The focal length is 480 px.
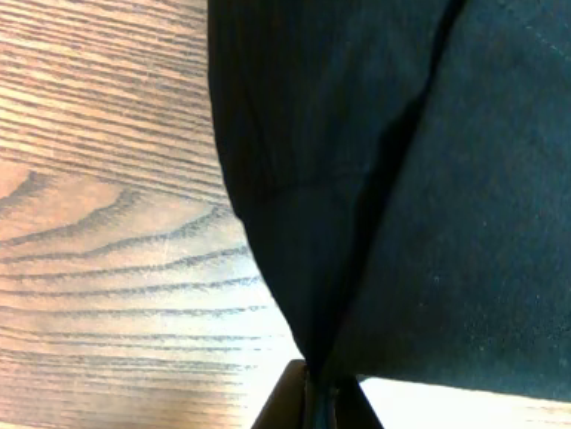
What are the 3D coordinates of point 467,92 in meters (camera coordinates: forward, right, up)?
(0.142, 0.055, 0.037)

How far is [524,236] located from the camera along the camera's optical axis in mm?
155

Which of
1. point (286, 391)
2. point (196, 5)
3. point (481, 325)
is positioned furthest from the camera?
point (481, 325)

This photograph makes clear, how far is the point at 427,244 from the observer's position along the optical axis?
156 mm

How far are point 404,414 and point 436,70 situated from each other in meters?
0.141

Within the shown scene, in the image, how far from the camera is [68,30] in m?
0.146

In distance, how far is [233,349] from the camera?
19.1 cm

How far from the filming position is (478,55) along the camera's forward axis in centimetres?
13.8

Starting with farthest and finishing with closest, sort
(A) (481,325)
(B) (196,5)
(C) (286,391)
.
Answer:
(A) (481,325), (B) (196,5), (C) (286,391)

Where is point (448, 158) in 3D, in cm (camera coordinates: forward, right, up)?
(14.8, 5.1, 1.8)

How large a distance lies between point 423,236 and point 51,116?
0.410ft

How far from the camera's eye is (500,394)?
19.2 centimetres

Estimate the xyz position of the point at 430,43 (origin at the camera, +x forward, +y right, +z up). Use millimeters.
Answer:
(138, 43, 50)

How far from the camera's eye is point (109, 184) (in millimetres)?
166

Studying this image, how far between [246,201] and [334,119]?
0.039 meters

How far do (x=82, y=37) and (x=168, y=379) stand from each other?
5.17 inches

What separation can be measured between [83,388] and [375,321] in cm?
12.6

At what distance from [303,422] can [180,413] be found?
0.505 ft

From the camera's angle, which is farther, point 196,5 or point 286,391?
point 196,5

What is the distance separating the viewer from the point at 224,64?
0.144 m

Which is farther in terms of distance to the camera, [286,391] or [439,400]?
[439,400]

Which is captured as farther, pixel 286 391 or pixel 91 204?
pixel 91 204

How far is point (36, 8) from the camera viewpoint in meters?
0.144
